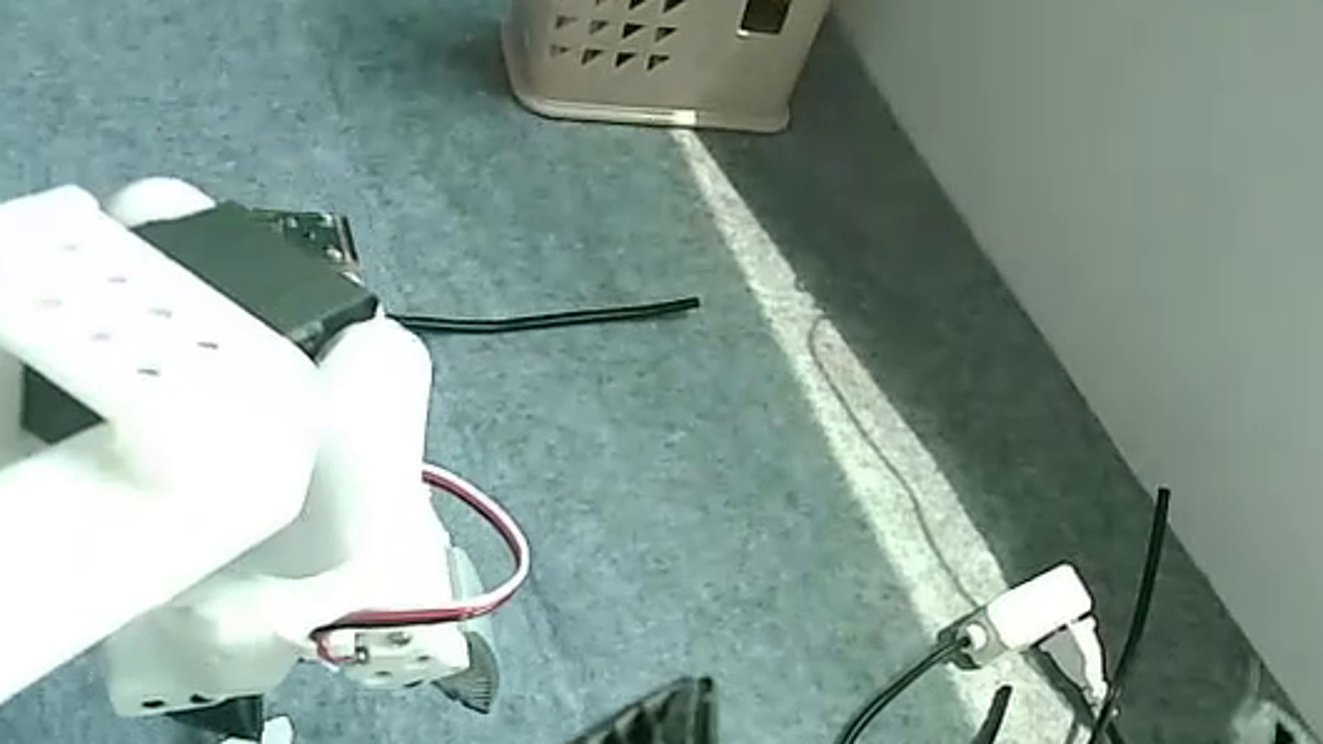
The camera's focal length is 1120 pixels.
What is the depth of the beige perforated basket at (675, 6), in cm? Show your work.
True size: about 14.4 cm
Edges: (510, 12), (827, 12)
Size in the image = 827 - 510 = 317 px
Depth = focal length * true size / size in the image = 1120 * 14.4 / 317 = 50.9 cm
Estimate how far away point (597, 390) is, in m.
0.453
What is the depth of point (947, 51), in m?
0.581
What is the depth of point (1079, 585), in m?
0.444
